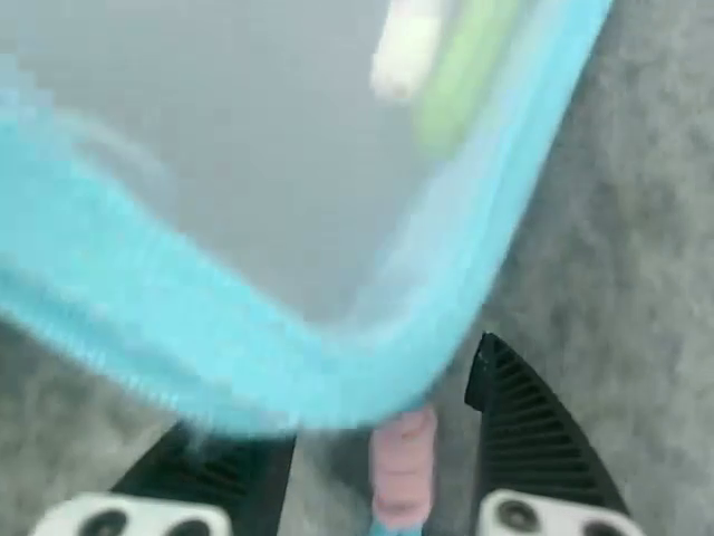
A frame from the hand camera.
Query: How far into the scene is point column 657, row 286, counting from the camera?
Result: Somewhere near 15.0 centimetres.
Query: farther from camera: point column 508, row 490 or point column 691, row 188?
Result: It's point column 691, row 188.
Query: Find the distance between point column 676, row 500 and the camera.
Result: 15.3 centimetres or so.
Query: What distance separates point column 596, row 345 from point column 508, row 490?
Result: 7.4 centimetres
Query: Report the point-to-point distance between point column 698, row 501 and point column 691, row 188.
Result: That's roughly 9.6 centimetres.
Query: Could you estimate how far point column 698, row 501 is from the camera?
Result: About 15.4 centimetres.
Query: Less than 40 centimetres between the lens and point column 596, row 345?
Result: Yes
Query: Compute the norm of the vector from point column 647, row 400 to point column 657, row 286.
Result: Roughly 3.4 centimetres in a straight line.
